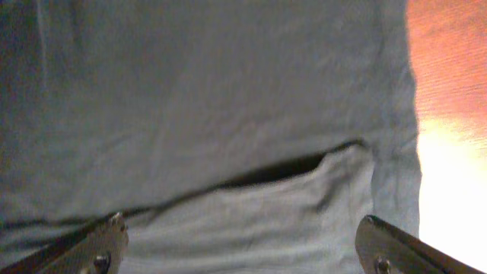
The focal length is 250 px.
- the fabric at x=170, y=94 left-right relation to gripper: Left
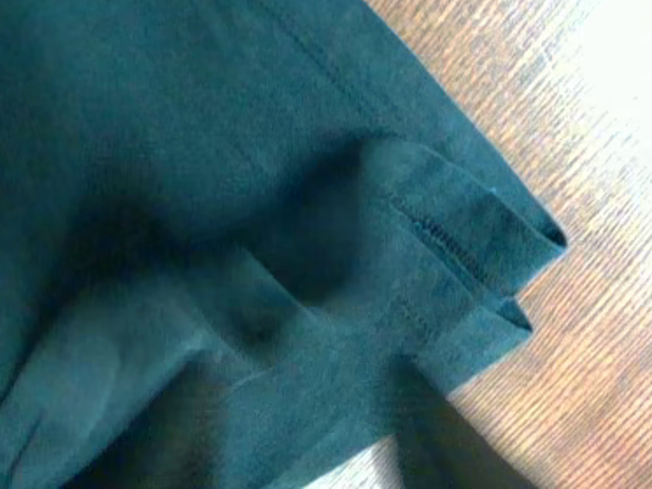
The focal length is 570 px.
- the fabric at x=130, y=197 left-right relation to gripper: Left
